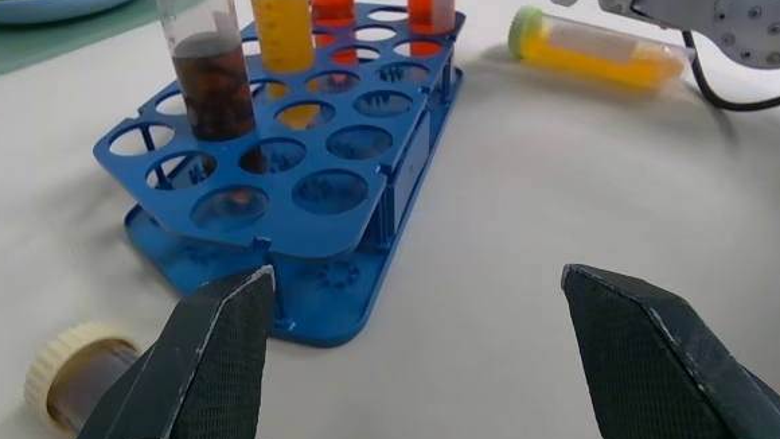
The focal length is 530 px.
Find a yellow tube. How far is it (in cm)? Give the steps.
Position in the image: (597, 50)
Edge pixels: (510, 32), (678, 75)
Size in pixels = √((678 − 510)² + (75 − 32)²) = 173 px
Actual size ≈ 11.3 cm
Distance = focal length × actual size / size in pixels = 530 × 11.3 / 173 = 34.6 cm
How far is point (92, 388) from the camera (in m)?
0.16
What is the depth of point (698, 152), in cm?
27.9
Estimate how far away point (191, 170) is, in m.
0.23
